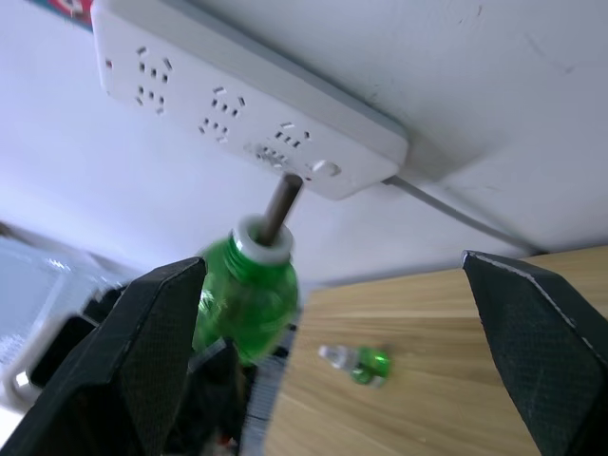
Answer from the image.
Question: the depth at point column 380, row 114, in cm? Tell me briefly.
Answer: The camera is separated from point column 380, row 114 by 22.2 centimetres.

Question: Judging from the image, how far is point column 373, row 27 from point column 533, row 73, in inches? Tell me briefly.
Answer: The Euclidean distance from point column 373, row 27 to point column 533, row 73 measures 3.2 inches.

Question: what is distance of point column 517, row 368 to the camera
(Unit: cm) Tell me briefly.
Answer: From the viewpoint of this photo, point column 517, row 368 is 8.0 centimetres away.

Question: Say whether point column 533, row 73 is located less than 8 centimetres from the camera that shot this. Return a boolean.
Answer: False

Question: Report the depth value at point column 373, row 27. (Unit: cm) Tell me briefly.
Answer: From the viewpoint of this photo, point column 373, row 27 is 18.2 centimetres away.

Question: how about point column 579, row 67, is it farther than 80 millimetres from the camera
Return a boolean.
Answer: True

